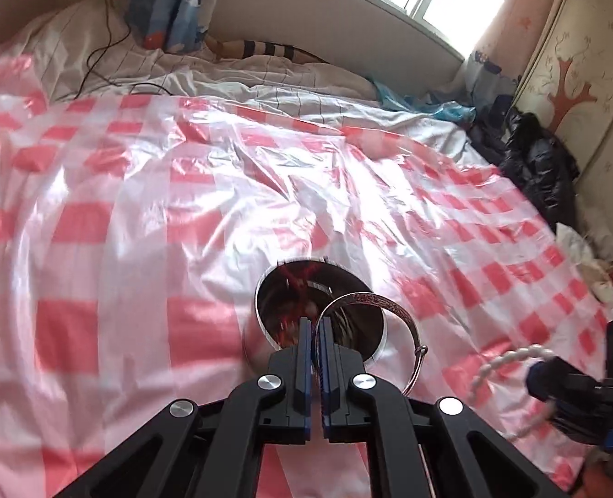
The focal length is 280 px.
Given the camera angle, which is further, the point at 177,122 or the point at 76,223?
the point at 177,122

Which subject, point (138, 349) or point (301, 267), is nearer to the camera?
point (138, 349)

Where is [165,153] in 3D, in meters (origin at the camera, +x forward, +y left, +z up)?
(0.332, 0.190, 0.129)

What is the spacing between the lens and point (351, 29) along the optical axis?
32.91 inches

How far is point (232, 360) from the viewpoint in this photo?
184 millimetres

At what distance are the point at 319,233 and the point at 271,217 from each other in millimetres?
58

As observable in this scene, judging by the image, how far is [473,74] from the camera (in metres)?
0.968

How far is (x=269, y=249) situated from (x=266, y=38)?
0.901 m

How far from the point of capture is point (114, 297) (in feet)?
0.564

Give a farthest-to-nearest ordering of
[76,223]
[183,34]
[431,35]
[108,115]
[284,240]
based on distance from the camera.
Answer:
[431,35]
[183,34]
[108,115]
[284,240]
[76,223]

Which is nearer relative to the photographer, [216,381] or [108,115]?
[216,381]

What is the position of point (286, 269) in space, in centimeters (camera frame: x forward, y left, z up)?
(21.1, 1.5, -1.5)

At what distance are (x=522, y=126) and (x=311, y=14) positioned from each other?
87.8 cm

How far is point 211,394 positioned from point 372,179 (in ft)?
1.370

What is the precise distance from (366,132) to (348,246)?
37.5 centimetres

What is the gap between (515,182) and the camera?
28.37 inches

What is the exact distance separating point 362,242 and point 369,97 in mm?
779

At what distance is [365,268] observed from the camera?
0.291 metres

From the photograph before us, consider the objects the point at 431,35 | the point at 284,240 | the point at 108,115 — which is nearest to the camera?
the point at 284,240

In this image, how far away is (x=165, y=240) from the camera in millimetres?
227

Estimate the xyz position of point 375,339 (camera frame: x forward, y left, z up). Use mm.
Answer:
(190, -49, -64)

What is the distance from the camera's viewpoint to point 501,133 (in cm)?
102.8

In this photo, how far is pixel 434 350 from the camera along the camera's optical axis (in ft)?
0.782
